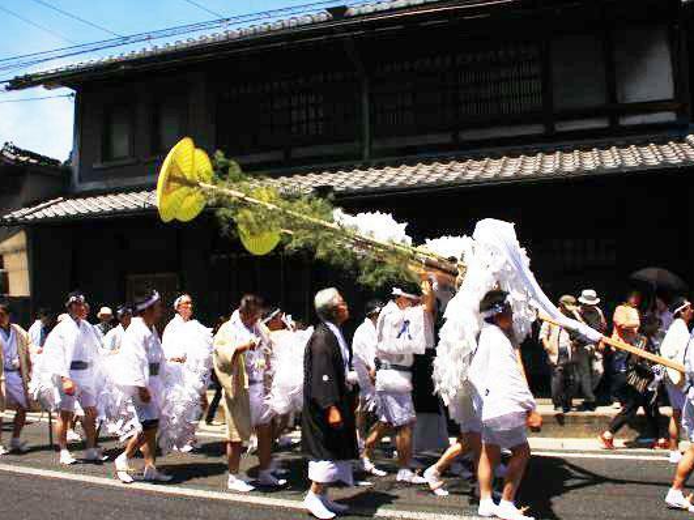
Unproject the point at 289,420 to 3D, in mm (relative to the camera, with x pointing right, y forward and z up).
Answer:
(-807, 9143, -2249)

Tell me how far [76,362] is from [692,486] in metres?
7.31

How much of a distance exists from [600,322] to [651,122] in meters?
4.12

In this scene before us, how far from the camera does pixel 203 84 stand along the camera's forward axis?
49.0 ft

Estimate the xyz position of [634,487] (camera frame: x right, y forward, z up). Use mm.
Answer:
(2812, 6355, -2231)

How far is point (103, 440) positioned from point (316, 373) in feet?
19.0

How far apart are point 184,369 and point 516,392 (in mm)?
4656

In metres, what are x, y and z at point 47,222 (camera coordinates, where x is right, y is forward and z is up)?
(-6.41, 13.95, 0.80)

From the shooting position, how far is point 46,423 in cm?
1210

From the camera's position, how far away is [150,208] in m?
12.6

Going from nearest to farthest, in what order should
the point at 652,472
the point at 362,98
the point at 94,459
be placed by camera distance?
the point at 652,472 < the point at 94,459 < the point at 362,98

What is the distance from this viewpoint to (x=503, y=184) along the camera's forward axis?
10383mm

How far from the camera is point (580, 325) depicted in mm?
6192

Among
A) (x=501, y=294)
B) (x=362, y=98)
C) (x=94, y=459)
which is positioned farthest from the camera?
(x=362, y=98)

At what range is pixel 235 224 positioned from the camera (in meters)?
7.71

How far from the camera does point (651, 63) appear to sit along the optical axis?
1166 cm

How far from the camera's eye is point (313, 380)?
6.06 m

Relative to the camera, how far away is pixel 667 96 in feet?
37.9

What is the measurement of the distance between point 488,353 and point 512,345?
1.12 feet

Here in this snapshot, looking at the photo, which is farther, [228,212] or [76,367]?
[76,367]

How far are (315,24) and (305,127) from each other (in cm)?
225

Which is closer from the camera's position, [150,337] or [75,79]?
[150,337]

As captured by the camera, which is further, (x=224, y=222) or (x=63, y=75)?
(x=63, y=75)
